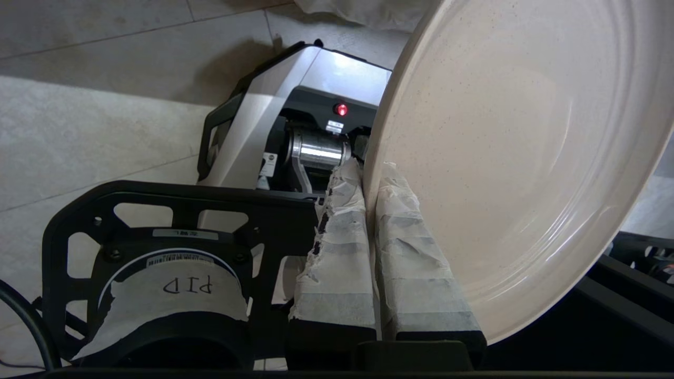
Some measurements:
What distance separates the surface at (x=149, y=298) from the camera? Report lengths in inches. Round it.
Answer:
Around 7 inches
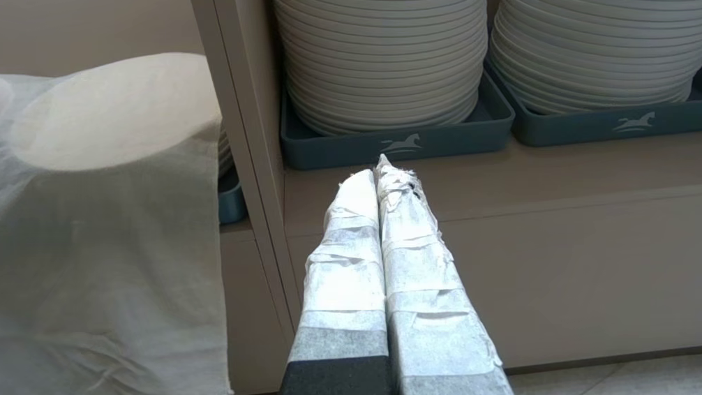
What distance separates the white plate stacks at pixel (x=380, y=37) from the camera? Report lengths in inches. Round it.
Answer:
Around 17 inches
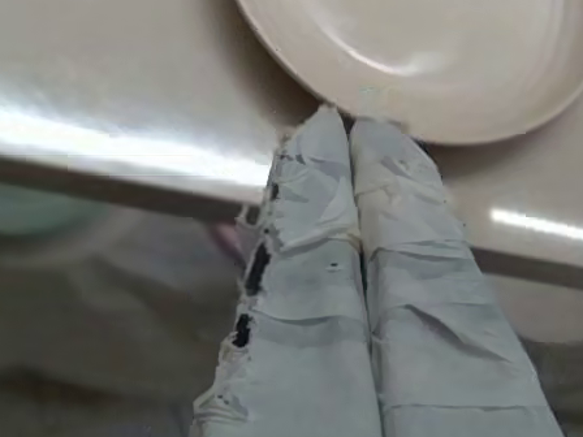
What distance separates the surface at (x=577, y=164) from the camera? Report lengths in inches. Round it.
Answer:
Around 16 inches
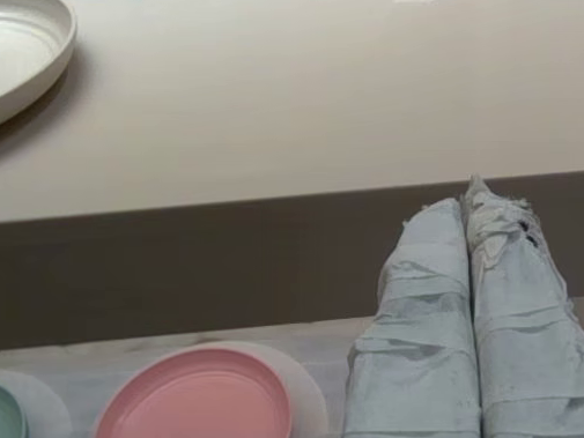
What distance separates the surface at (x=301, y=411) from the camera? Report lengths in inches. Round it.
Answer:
Around 30 inches
